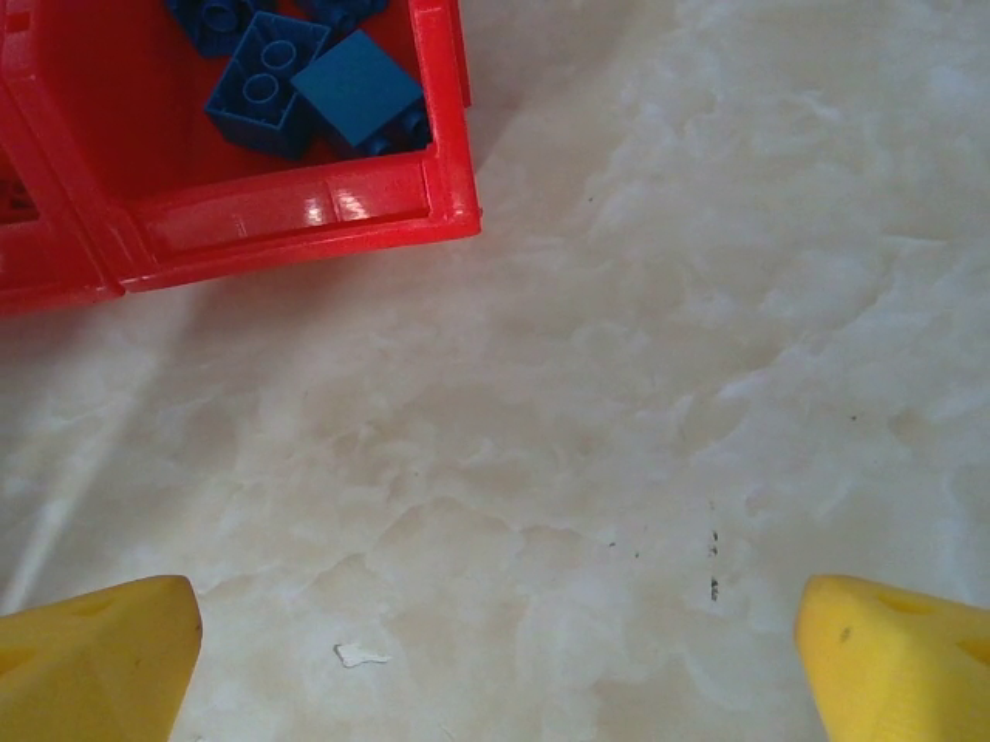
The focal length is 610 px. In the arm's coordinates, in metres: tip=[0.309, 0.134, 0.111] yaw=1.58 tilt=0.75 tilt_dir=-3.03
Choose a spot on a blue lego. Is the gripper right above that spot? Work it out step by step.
Blue lego: at (368, 104)
Spot straight below the gripper: (529, 585)
Error right in the image ≈ -0.050 m
Error up in the image ≈ 0.155 m
Image right, in the arm's axes = (cos(yaw), sin(yaw)) = (cos(1.58), sin(1.58)) = (-0.009, 1.000)
Image up, in the arm's axes = (-sin(yaw), cos(yaw)) = (-1.000, -0.009)
Move = error right × image right + error up × image up = -0.050 × (-0.009, 1.000) + 0.155 × (-1.000, -0.009) = (-0.155, -0.051) m
New position = tip + move = (0.309, 0.134) + (-0.155, -0.051) = (0.154, 0.083) m
Distance to move = √((-0.155)² + (-0.051)²) = 0.163 m
Lined up (within 0.02 m)? 0.163 ≥ 0.02, so no
